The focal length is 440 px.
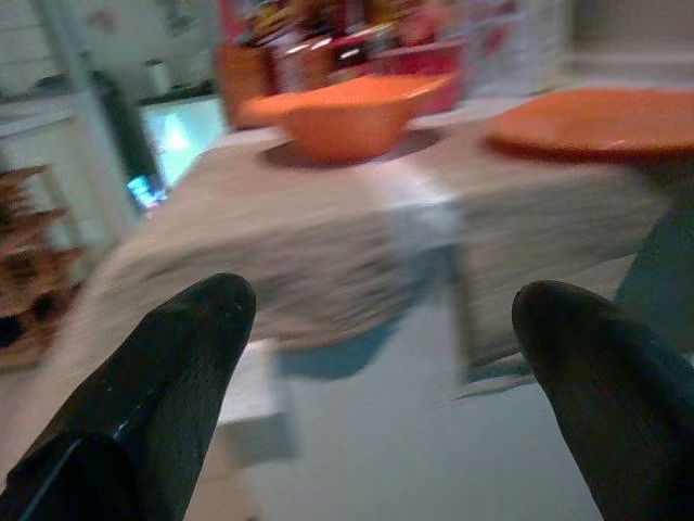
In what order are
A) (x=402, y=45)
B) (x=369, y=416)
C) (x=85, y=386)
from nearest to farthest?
(x=85, y=386) < (x=369, y=416) < (x=402, y=45)

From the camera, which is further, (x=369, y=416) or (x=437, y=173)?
(x=369, y=416)

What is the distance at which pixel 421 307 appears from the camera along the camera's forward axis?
34.5cm

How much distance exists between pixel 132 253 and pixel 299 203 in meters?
0.117

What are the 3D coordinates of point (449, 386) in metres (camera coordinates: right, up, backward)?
(0.086, -0.114, -0.389)

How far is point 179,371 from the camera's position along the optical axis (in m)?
0.065

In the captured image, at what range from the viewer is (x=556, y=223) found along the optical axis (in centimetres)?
30.6

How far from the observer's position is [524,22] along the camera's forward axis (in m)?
0.559

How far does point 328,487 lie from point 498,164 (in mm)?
348

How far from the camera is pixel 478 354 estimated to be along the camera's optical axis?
0.347 meters

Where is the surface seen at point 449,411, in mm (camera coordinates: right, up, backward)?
(90, -142, -405)

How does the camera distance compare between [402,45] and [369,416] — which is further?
[402,45]

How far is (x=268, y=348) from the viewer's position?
1.074 feet

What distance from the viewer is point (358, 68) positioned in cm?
60.2

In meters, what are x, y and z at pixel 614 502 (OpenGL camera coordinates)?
(0.040, -0.038, -0.067)

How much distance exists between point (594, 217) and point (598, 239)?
2.0 cm

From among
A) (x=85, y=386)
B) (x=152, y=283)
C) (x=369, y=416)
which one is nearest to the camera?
(x=85, y=386)

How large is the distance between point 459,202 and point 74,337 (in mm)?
266

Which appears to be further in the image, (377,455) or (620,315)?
(377,455)

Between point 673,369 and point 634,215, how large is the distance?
0.982 ft

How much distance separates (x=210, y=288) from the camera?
8.8 centimetres

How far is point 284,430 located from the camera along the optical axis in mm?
393

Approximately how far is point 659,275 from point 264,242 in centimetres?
30.5
